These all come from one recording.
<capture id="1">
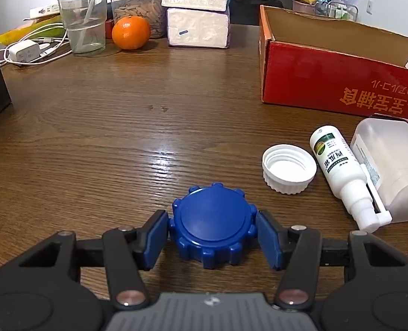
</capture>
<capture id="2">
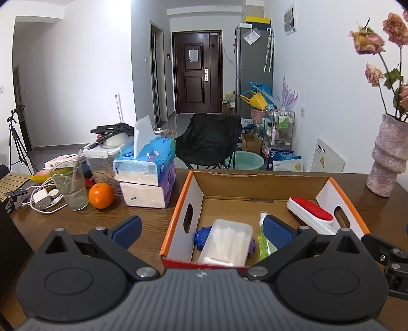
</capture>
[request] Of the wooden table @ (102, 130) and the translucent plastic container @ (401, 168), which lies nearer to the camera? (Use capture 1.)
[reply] the translucent plastic container
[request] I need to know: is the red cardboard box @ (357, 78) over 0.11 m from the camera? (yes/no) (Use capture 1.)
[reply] yes
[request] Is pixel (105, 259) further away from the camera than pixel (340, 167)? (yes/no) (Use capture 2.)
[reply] no
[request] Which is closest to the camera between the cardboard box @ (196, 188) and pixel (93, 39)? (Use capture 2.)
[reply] the cardboard box @ (196, 188)
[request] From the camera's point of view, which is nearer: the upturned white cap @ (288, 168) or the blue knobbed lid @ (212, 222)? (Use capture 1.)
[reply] the blue knobbed lid
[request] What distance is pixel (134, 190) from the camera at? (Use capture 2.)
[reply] 0.387 m
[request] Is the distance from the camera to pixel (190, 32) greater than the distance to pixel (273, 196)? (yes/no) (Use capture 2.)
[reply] yes
